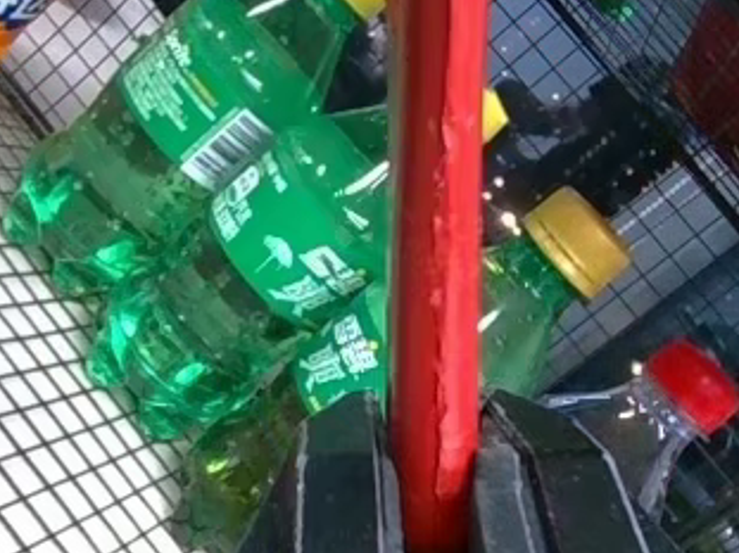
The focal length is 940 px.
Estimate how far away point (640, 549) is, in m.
0.071
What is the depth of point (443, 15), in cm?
7.2
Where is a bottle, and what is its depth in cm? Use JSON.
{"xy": [243, 60], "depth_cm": 30.8}
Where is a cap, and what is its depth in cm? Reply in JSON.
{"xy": [576, 238], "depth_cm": 26.8}
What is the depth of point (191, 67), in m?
0.305
